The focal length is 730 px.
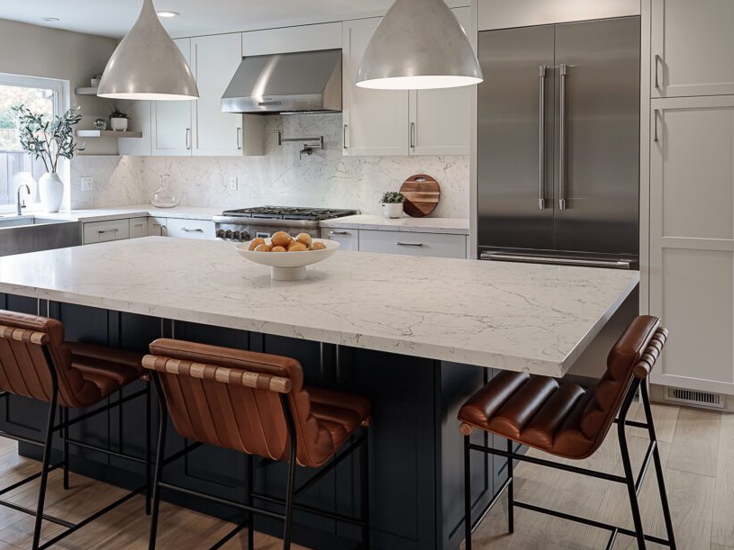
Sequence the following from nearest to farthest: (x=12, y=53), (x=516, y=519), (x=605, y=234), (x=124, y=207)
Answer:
(x=516, y=519), (x=605, y=234), (x=12, y=53), (x=124, y=207)

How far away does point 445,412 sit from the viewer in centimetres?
219

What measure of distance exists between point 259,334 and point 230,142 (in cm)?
352

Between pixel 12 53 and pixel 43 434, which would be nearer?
pixel 43 434

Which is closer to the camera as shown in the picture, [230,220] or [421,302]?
[421,302]

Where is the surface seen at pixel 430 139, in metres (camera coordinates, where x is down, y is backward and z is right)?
(-0.88, -4.83, 0.41)

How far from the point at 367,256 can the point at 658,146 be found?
5.82 ft

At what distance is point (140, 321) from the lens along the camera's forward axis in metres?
2.71

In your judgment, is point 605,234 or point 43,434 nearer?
point 43,434

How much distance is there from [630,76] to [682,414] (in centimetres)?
178

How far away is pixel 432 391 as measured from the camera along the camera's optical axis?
2.14 meters

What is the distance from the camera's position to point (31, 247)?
183 inches

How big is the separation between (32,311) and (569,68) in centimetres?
296

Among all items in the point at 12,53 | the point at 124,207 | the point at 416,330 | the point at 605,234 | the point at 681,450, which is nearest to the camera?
the point at 416,330

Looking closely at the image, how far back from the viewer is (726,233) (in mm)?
3864

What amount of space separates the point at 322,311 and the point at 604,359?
2.55 meters

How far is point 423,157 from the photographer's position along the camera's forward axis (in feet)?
17.3

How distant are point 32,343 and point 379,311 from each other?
3.38ft

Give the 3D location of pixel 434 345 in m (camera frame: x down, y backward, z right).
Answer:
(0.16, -1.71, 0.15)

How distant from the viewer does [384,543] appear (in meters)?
2.24

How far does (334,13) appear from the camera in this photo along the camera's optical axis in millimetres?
5020

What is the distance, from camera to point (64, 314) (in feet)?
9.56

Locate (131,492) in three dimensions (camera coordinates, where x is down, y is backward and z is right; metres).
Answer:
(0.82, -2.70, -0.89)
